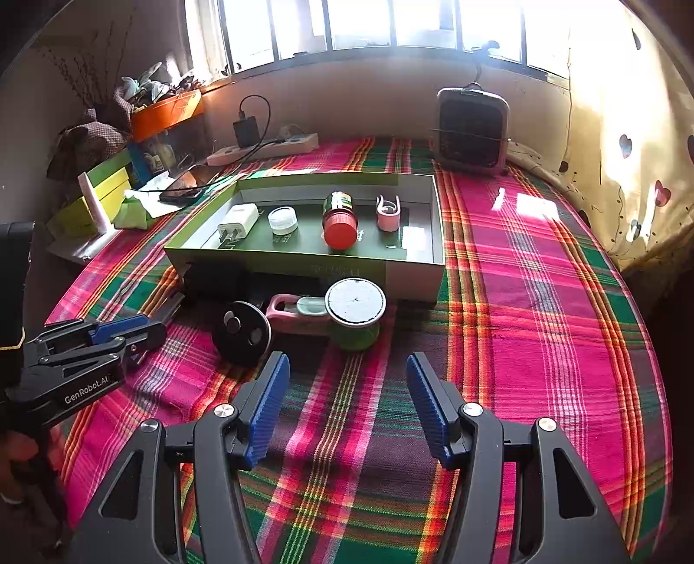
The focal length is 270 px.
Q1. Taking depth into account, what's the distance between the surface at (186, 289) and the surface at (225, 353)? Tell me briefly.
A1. Estimated: 3.0 inches.

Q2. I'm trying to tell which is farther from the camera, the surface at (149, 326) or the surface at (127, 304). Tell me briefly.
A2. The surface at (127, 304) is further.

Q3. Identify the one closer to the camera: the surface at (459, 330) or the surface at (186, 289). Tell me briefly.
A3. Pretty sure it's the surface at (459, 330).

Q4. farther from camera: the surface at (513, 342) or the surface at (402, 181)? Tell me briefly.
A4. My answer is the surface at (402, 181).

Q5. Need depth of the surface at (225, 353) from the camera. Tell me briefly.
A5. It's about 6.3 inches away.

